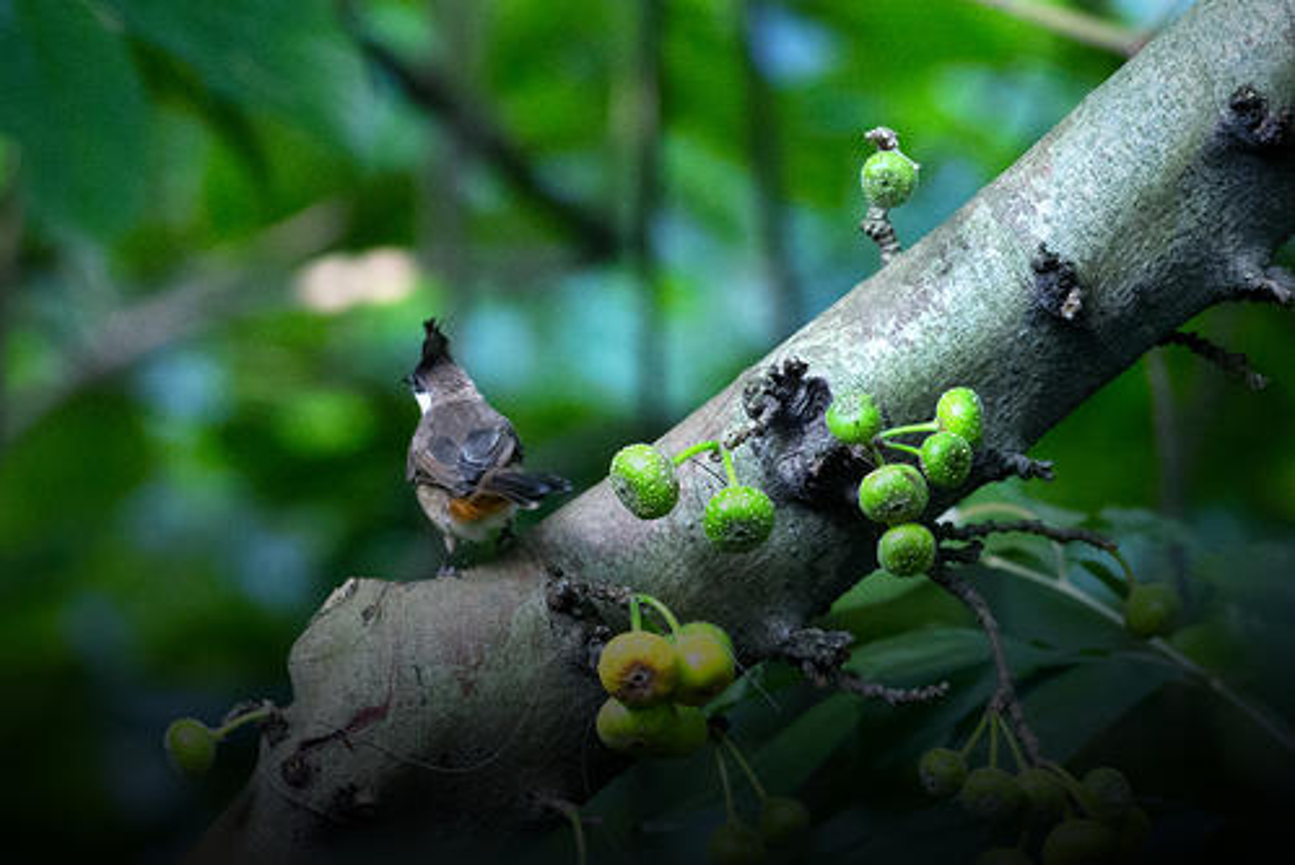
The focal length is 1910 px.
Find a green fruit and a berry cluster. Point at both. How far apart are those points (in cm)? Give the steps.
Green fruit: at (639, 668), depth ≈ 90.5 cm
Berry cluster: at (1039, 803), depth ≈ 92.2 cm
Offset across the image ≈ 20.4 cm
Depth offset = 92.2 − 90.5 = 1.7 cm
Straight-line distance = √(offset across the image² + depth offset²) = √(20.4² + 1.7²) = 20.5 cm
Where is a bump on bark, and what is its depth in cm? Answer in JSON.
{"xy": [800, 437], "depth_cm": 101.3}
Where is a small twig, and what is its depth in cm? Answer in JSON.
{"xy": [997, 653], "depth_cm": 96.5}
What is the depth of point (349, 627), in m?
1.051
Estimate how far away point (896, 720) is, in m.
1.165
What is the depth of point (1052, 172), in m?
1.027
